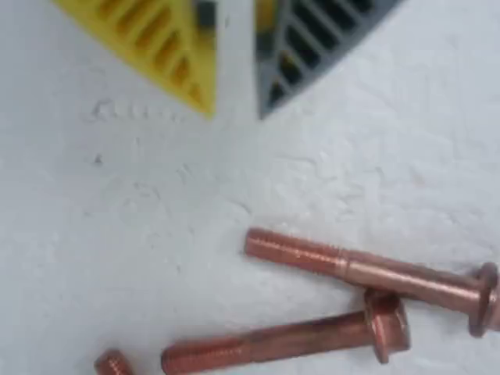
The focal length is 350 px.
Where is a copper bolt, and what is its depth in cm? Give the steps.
Position in the image: (117, 361)
Edges: (95, 362), (128, 362)
Size in the image = 128 - 95 = 33 px
True size: about 1.6 cm
Distance from the camera = focal length * true size / size in the image = 350 * 1.6 / 33 = 17.0 cm
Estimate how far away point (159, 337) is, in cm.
18.5
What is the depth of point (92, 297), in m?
0.190
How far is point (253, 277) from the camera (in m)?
0.186
